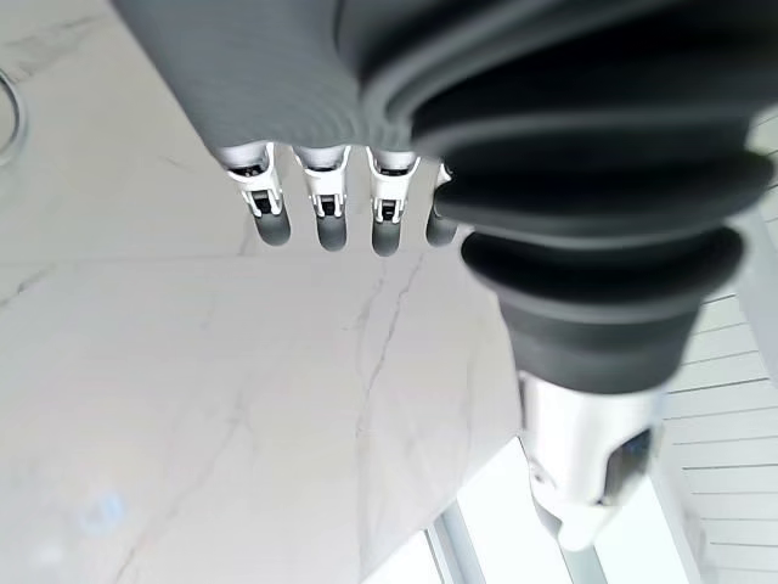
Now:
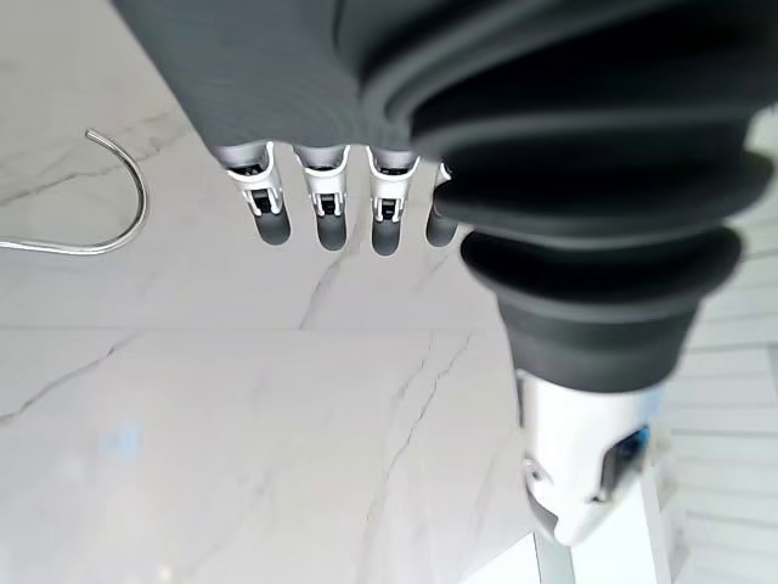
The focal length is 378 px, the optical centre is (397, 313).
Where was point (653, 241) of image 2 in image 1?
on the gripper
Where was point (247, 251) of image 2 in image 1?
[157, 170]
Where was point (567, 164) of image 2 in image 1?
on the gripper
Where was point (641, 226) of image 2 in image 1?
on the gripper
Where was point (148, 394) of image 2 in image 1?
[72, 333]
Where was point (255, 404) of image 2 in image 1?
[205, 333]
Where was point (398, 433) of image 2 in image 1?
[370, 352]
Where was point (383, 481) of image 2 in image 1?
[364, 400]
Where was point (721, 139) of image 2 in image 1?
on the gripper
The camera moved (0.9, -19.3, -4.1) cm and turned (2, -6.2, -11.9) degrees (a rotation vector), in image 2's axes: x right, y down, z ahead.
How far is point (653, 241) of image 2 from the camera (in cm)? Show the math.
Match in image 1: it moves with the camera, so can't triangulate
Depth ≈ 5.4 cm
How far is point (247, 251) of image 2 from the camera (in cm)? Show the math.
Match in image 1: (157, 170)
Lens distortion: small
With the camera's turn undone = (157, 170) rotated by (-2, 6.2, 11.9) degrees = (244, 153)
Shift in y = 153 − 251 = -98 px
Pixels from centre = 153 − 313 = -160 px
Depth = (focal length × move down − pixels from centre × move ahead) / shift = (378 × (-19.3) − (-160) × (-4.1)) / (-98) = (-7295.4 − 656) / (-98) = -7951.4 / (-98) = 81.1 cm
